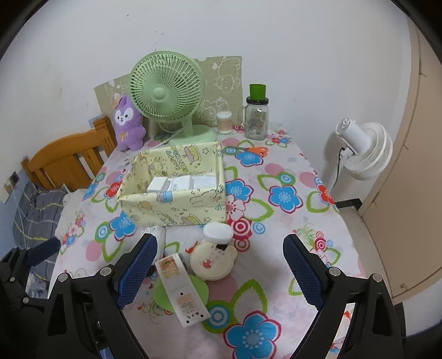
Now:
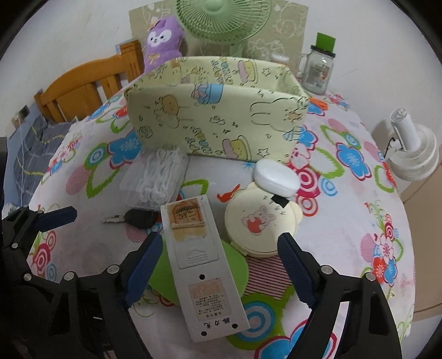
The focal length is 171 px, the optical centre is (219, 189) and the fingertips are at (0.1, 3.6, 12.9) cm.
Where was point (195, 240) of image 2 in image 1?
[175, 277]
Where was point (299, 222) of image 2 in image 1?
[234, 258]
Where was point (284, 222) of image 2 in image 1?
[224, 259]
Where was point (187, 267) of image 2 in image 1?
[173, 290]
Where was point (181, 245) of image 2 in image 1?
[168, 280]
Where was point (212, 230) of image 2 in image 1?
[183, 270]
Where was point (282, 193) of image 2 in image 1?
[222, 242]
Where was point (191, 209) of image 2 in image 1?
[170, 262]
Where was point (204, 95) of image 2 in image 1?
[163, 199]
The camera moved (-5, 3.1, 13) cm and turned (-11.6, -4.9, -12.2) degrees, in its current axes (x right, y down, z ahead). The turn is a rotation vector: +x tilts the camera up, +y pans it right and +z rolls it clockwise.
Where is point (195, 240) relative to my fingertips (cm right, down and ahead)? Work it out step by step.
Match in image 1: (175, 277)
Lens distortion: too large to triangulate
Depth by eye ≈ 12.8 cm
Right of the camera ≈ -1.9 cm
Down from the camera ≈ 4.0 cm
From the fingertips = (right, down, depth) − fingertips = (-1.9, 4.0, 12.8) − (0.1, 3.6, 12.9) = (-2.0, 0.4, -0.1) cm
Between the fingers? yes
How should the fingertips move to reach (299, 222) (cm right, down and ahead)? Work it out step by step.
Match in image 1: (234, 258)
Lens distortion: too large to triangulate
Depth by eye ≈ 15.7 cm
Right of the camera ≈ 8.0 cm
Down from the camera ≈ 3.4 cm
From the fingertips = (right, down, depth) − fingertips = (8.0, 3.4, 15.7) − (0.1, 3.6, 12.9) = (7.9, -0.2, 2.8) cm
Between the fingers? no
